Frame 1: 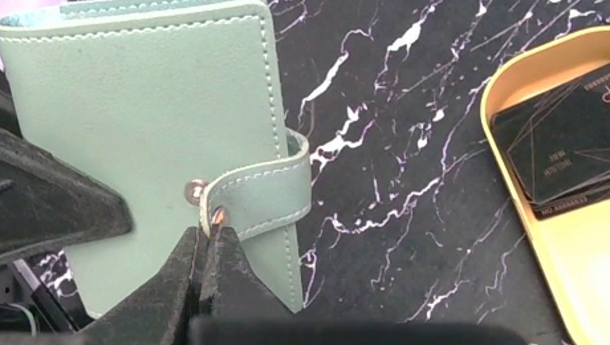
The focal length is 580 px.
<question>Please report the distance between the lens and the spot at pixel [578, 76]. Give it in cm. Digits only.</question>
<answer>36.2</answer>
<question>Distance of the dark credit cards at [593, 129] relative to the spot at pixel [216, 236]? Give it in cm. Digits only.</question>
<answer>27.8</answer>
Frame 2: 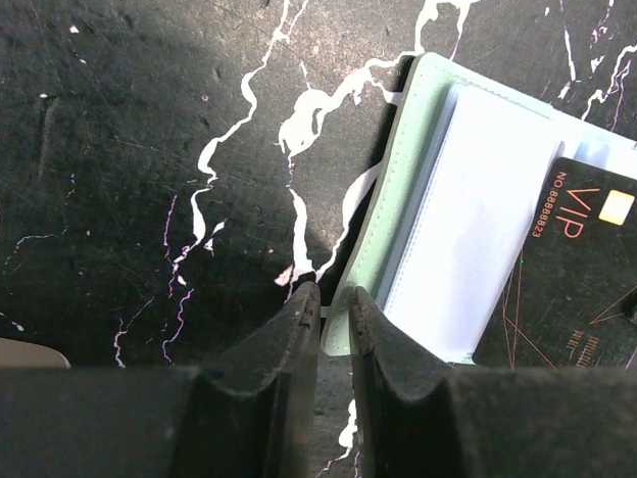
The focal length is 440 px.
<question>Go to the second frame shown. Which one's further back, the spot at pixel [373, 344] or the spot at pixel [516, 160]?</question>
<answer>spot at pixel [516, 160]</answer>
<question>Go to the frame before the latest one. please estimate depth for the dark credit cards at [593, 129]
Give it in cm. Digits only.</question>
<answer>33.9</answer>
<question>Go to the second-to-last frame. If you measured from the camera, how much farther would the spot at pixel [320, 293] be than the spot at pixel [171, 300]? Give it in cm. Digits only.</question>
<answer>30.9</answer>
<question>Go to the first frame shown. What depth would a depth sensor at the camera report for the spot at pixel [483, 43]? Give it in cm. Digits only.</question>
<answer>41.2</answer>
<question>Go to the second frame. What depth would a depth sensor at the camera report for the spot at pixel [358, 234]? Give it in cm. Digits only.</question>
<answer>14.8</answer>
